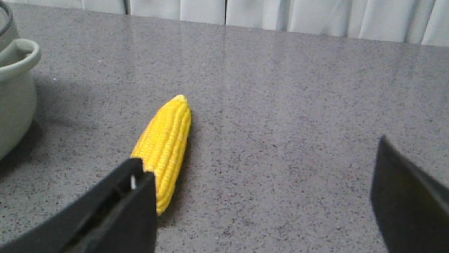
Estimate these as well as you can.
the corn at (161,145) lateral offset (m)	left by 0.094
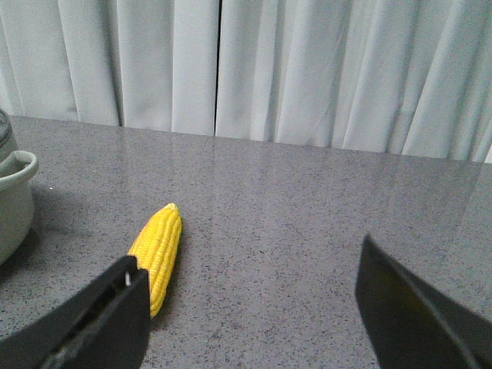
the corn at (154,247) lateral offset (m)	left by 0.096
